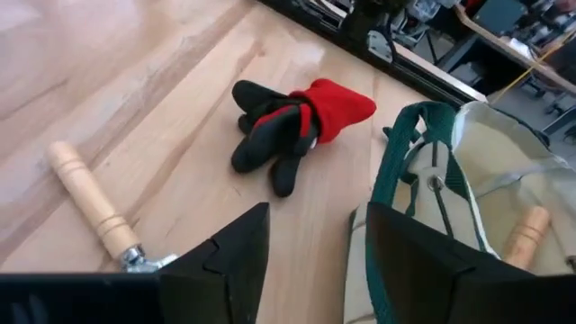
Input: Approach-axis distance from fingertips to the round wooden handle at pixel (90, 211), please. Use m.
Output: Looks like 0.070 meters.
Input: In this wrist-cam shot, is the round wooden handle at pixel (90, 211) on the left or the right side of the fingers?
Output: My answer: left.
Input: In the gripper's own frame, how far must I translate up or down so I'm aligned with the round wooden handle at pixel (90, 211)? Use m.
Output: Go 0.040 meters down.
